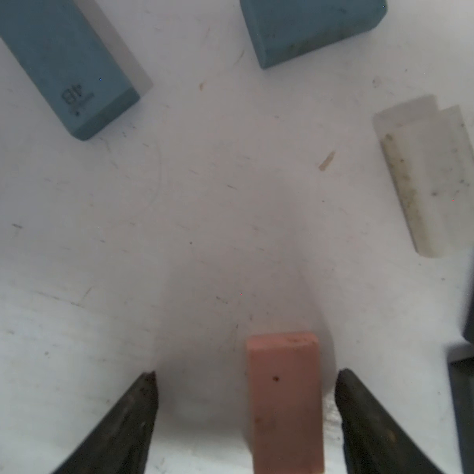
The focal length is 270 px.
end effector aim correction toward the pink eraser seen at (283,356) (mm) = right: 13 and up: 12
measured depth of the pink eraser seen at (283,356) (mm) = 90
